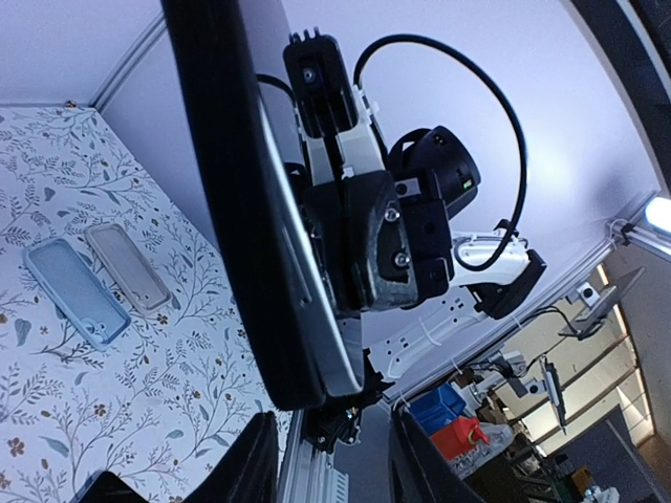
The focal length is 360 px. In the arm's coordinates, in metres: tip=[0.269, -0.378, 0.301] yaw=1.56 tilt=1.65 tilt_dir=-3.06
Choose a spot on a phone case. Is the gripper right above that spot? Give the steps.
Phone case: pixel (66, 278)
Spot straight below the gripper: below the image
Gap right in the image ≈ -0.163 m
Gap up in the image ≈ 0.245 m
Image right, in the arm's axes = (cos(yaw), sin(yaw)) = (cos(1.56), sin(1.56)) = (0.011, 1.000)
Image up, in the arm's axes = (-sin(yaw), cos(yaw)) = (-1.000, 0.011)
Move = gap right × image right + gap up × image up = -0.163 × (0.011, 1.000) + 0.245 × (-1.000, 0.011) = (-0.247, -0.160) m
New position = tip + move = (0.269, -0.378) + (-0.247, -0.160) = (0.022, -0.538) m
Length of the move = √((-0.247)² + (-0.160)²) = 0.294 m
Lined up (within 0.02 m)? 0.294 ≥ 0.02, so no
